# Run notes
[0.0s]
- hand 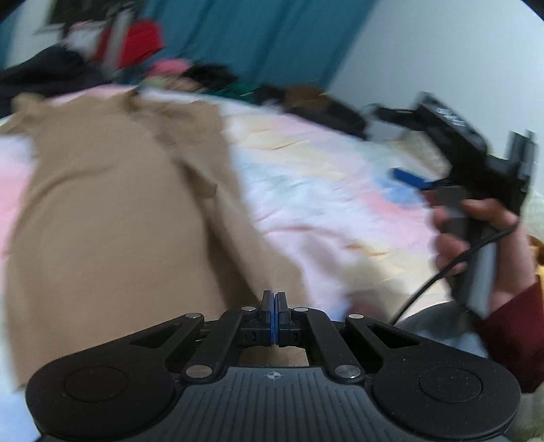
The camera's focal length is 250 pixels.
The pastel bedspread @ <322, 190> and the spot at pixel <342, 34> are 207.5 centimetres apart.
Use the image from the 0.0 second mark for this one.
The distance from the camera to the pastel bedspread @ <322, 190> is 48.1 centimetres.
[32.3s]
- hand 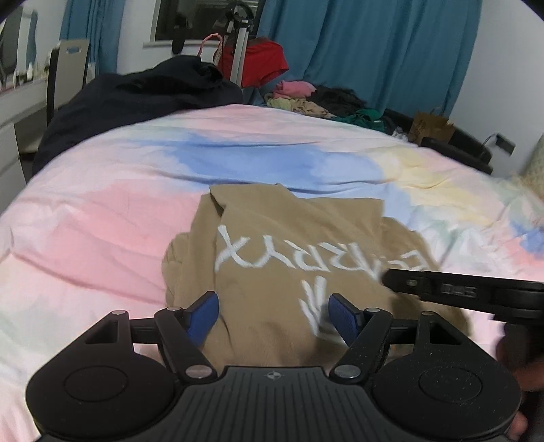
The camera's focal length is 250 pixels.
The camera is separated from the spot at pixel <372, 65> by 134.7 centimetres.
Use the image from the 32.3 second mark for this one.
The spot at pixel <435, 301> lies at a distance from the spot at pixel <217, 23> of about 187.1 centimetres.
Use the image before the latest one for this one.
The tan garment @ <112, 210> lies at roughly 22.3 centimetres from the camera.
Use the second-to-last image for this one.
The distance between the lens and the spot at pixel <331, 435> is 3.8 centimetres.
